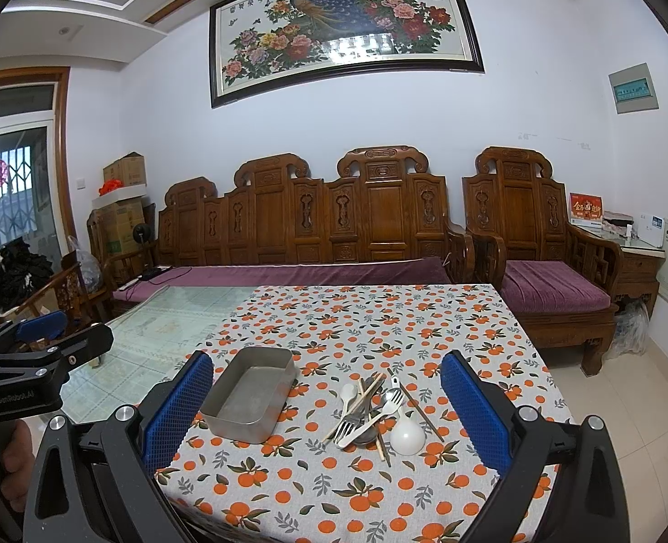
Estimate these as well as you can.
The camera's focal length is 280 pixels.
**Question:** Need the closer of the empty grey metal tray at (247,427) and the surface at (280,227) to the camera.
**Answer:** the empty grey metal tray at (247,427)

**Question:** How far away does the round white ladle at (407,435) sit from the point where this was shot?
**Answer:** ~0.4 m

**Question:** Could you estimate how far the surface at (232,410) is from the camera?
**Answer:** ~0.4 m

